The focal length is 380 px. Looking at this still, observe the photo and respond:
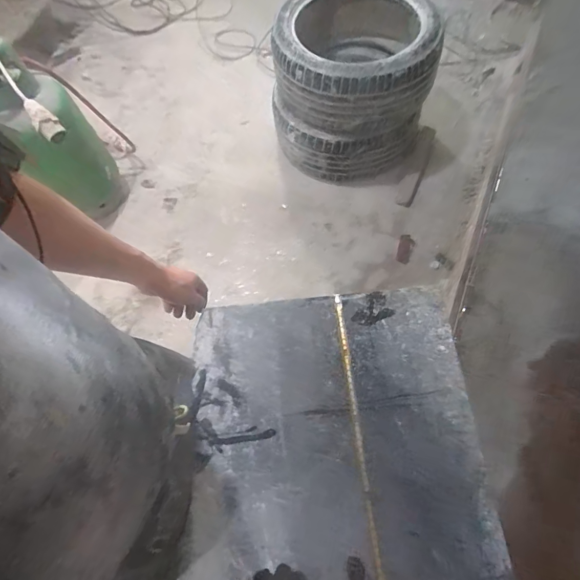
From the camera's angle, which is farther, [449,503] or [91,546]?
[449,503]

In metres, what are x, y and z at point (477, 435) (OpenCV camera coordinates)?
(0.263, 0.205, 0.503)

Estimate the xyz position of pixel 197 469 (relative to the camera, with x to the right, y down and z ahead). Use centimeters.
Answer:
(-12.6, 25.0, 52.6)

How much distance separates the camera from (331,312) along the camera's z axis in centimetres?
61.0

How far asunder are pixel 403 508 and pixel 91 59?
279.8 centimetres

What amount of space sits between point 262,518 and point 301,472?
0.07m

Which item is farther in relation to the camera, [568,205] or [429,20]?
[429,20]

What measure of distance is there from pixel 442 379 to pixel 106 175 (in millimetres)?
1559

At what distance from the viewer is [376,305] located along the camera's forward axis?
0.61m

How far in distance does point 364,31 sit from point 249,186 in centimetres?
85.9

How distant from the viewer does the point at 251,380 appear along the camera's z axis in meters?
0.58

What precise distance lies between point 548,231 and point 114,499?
0.74 m

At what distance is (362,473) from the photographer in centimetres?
49.5

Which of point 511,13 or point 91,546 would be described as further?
point 511,13

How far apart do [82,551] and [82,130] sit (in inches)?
62.22

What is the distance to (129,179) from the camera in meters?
1.86

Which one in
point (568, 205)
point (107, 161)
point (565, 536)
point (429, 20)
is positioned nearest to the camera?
point (565, 536)

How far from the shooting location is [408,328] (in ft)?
1.92

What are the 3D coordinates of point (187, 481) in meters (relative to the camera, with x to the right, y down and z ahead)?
(-0.136, 0.258, 0.508)

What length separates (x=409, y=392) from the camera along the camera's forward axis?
1.767 ft

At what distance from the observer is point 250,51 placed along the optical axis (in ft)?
7.24

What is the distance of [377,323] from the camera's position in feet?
1.94

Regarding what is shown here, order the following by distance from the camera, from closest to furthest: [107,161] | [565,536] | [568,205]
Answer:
[565,536], [568,205], [107,161]
